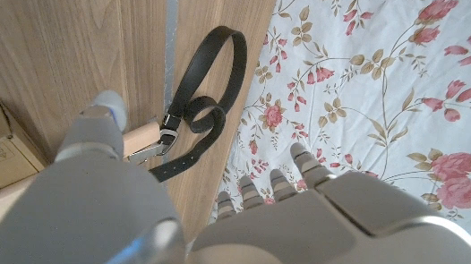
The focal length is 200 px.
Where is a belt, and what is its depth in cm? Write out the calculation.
Position in the image: (187, 106)
Edges: (176, 91), (224, 122)
Apparent span = sqrt((224 - 176)^2 + (122 - 91)^2) = 57 px
True span: about 11.7 cm
Distance from the camera = focal length * true span / apparent span = 200 * 11.7 / 57 = 41.1 cm
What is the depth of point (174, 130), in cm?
41.5
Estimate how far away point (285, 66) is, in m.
0.49
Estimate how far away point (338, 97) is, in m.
0.44
